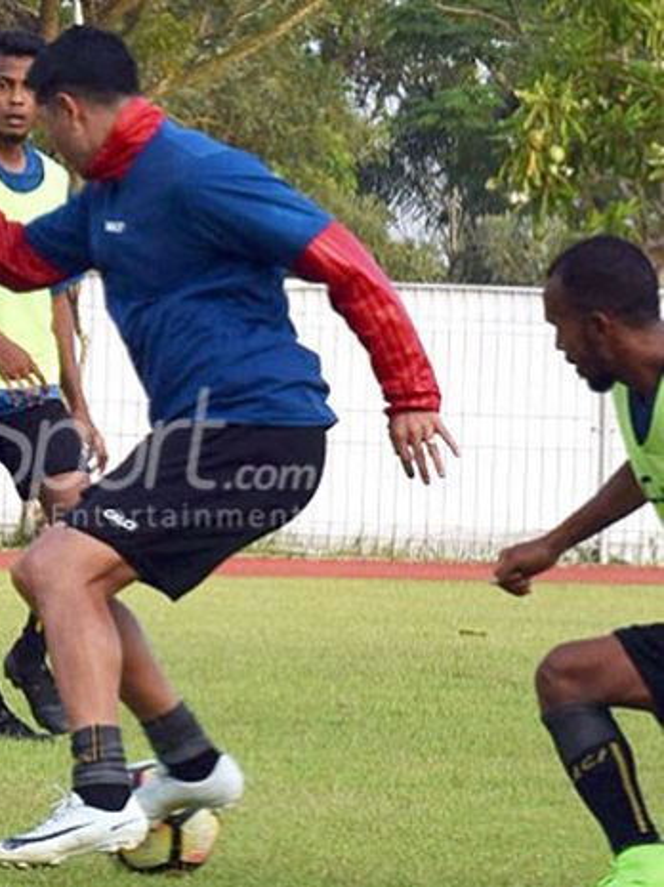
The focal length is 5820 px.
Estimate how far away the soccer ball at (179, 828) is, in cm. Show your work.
Edges: (150, 761), (150, 873)
Real size ~ 27.3 cm
Size in pixels = 873 - 761 = 112 px
Distance from the camera = focal length * real size / size in pixels = 5820 * 27.3 / 112 = 1418.6 cm
